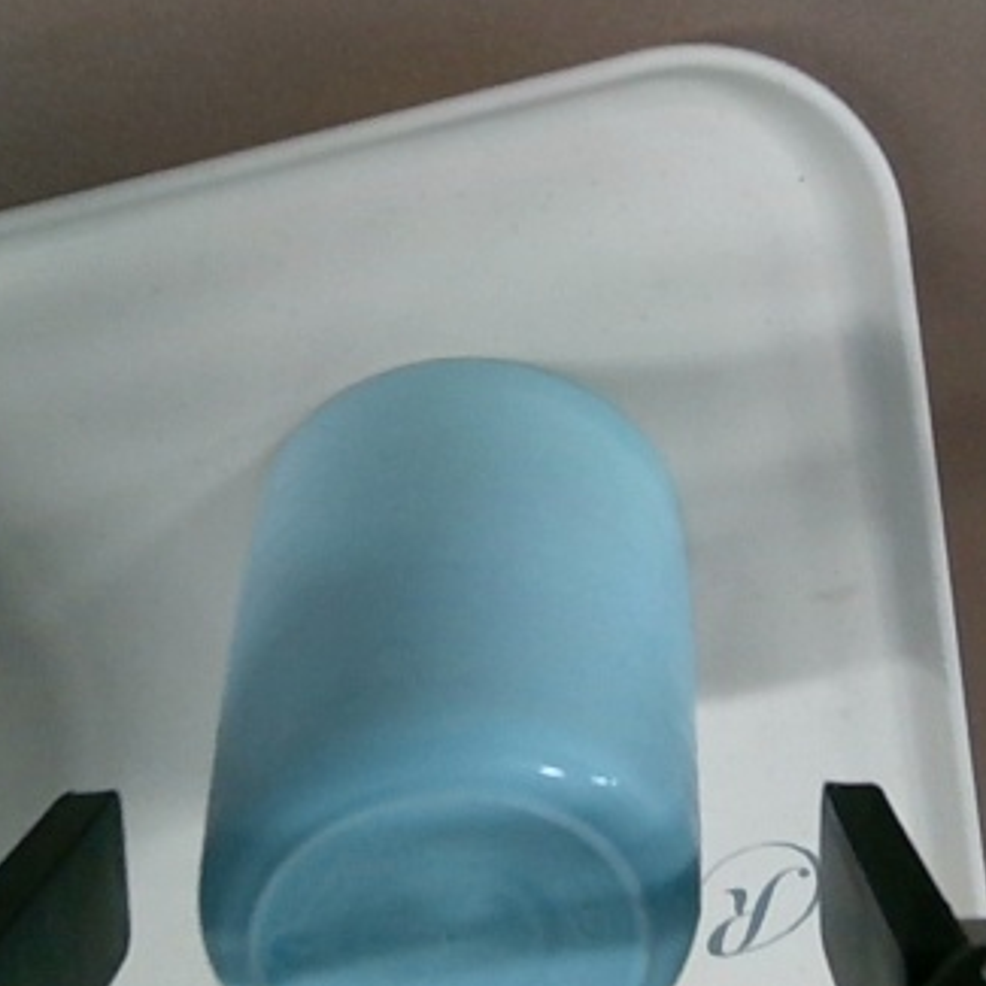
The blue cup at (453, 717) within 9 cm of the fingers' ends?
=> yes
